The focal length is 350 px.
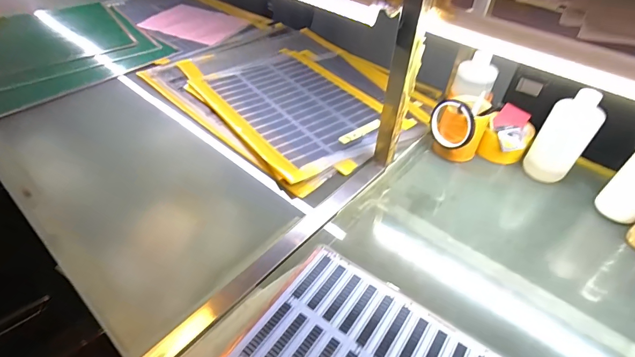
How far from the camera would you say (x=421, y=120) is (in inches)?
30.67

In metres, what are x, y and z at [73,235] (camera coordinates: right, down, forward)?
(-0.402, 0.094, 0.575)

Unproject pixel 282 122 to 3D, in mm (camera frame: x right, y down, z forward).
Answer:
(-73, -119, 739)

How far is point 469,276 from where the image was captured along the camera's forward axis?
51.5 cm

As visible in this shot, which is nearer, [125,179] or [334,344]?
[334,344]

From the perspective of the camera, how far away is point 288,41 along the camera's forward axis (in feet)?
3.383

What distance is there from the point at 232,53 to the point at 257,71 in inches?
4.64

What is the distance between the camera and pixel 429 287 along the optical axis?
0.505 meters

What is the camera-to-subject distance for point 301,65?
934 mm

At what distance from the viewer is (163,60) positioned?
92.8 centimetres

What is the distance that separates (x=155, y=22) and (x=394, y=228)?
962 mm

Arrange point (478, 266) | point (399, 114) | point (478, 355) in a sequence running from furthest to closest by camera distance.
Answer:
point (399, 114) > point (478, 266) > point (478, 355)

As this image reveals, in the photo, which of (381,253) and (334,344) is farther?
(381,253)

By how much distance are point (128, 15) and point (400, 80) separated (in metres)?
1.185

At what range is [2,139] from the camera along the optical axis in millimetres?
727

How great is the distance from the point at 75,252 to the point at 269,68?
600mm

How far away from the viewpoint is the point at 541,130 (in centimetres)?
62.9

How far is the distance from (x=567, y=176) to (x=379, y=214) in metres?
0.369

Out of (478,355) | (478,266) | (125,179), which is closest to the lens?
(478,355)

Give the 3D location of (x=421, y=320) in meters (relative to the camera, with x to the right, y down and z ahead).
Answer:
(0.136, 0.186, 0.457)

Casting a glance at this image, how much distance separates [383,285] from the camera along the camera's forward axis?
0.492 meters

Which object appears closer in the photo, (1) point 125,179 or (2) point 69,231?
(2) point 69,231

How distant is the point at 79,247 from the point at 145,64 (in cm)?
54.5
